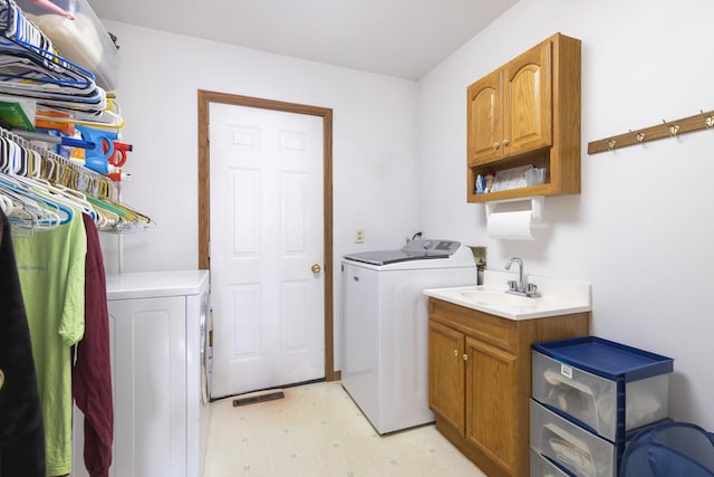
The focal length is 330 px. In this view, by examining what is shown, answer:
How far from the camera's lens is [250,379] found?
2.49 meters

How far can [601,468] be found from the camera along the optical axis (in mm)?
1205

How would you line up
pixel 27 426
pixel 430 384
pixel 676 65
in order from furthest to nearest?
pixel 430 384 > pixel 676 65 > pixel 27 426

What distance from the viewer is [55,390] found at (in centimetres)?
85

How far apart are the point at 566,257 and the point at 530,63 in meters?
1.01

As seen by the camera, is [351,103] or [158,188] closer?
[158,188]

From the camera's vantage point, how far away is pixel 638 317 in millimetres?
1417

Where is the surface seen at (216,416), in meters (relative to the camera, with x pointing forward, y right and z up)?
(2.21, -0.94, -1.19)

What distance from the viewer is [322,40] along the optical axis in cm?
234

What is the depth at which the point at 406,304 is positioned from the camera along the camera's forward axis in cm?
206

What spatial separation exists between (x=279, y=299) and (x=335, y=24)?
6.53 feet

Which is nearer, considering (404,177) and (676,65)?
(676,65)

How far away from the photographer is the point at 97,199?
1.32 metres

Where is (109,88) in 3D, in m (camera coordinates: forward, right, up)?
(1.51, -1.13, 0.69)

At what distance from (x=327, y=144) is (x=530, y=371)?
208 cm

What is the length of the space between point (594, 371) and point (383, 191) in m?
1.98

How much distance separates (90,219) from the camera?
96cm

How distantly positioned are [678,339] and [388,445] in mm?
1486

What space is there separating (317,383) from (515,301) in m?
1.69

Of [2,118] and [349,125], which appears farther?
[349,125]

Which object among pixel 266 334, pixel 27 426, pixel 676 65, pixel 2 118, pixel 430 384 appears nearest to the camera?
pixel 27 426

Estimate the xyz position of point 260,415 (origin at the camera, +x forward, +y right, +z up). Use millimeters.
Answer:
(2219, -652, -1191)

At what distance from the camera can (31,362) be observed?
25.5 inches
